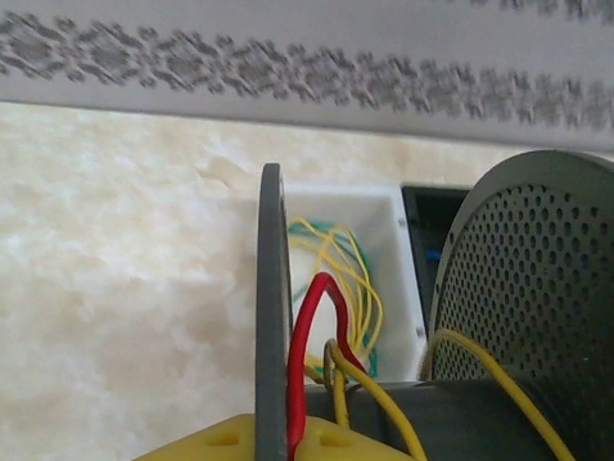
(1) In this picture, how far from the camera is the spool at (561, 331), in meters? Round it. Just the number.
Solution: 0.11
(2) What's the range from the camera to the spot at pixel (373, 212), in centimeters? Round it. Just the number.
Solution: 44
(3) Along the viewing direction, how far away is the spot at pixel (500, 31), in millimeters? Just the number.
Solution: 429
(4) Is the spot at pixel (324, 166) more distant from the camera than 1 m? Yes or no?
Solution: no
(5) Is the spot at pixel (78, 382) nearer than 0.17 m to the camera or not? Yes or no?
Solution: no
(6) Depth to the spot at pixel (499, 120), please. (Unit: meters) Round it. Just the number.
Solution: 0.55
